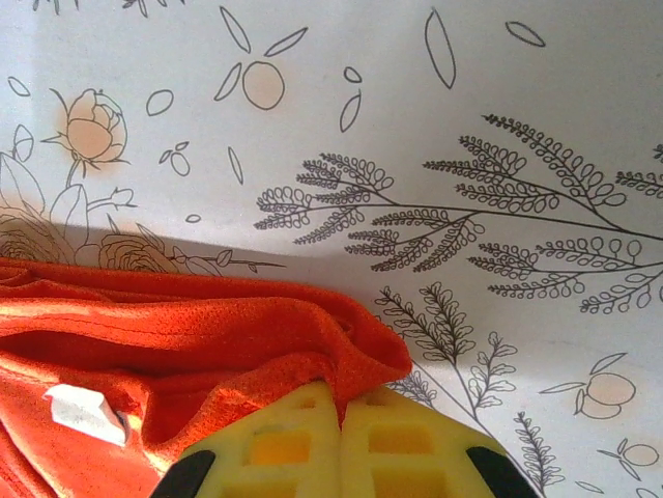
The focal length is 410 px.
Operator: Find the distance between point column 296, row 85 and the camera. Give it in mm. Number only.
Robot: 80
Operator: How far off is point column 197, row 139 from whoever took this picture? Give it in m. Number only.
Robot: 0.091
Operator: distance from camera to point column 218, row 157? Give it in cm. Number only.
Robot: 9.1
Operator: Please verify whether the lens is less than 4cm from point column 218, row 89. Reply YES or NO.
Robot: NO
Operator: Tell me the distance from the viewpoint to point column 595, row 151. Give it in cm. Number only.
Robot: 7.1
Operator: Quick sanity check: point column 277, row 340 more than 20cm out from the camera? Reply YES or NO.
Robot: NO
